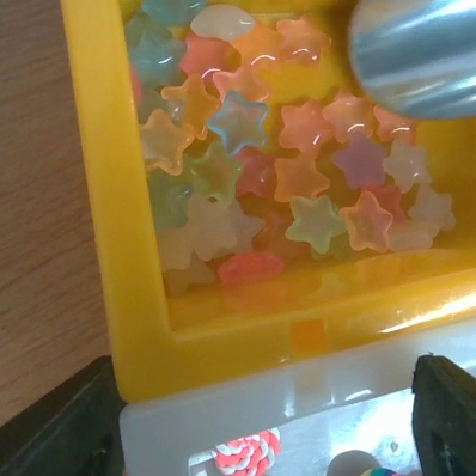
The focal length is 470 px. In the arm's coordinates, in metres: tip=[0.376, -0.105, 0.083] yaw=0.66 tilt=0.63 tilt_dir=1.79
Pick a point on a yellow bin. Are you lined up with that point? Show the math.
Yellow bin: pixel (224, 341)
Going straight down, the gripper lands at: (272, 386)
Error right in the picture ~ -0.012 m
Error up in the picture ~ 0.011 m
Picture right, in the arm's axes = (cos(yaw), sin(yaw)) = (cos(0.66), sin(0.66)) = (0.790, 0.613)
Picture up, in the arm's axes = (-sin(yaw), cos(yaw)) = (-0.613, 0.790)
Move = error right * picture right + error up * picture up = -0.012 * (0.790, 0.613) + 0.011 * (-0.613, 0.790) = (-0.016, 0.001) m
New position = tip + move = (0.376, -0.105) + (-0.016, 0.001) = (0.360, -0.104) m
Distance to move = sqrt((-0.016)**2 + 0.001**2) = 0.016 m
Lined up (within 0.02 m)? 0.016 < 0.02, so yes
